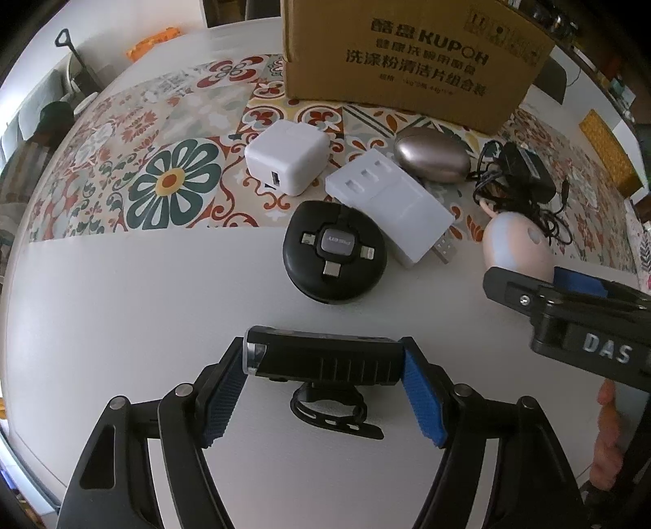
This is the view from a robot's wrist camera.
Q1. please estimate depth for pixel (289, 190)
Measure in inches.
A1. 5.9in

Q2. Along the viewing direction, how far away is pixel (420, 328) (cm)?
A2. 13.7cm

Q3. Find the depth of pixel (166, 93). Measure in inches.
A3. 8.2in

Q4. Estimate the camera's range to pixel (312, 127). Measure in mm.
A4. 144mm

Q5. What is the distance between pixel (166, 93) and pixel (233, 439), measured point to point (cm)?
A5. 37.6cm

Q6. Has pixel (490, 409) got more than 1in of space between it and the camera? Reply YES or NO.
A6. YES

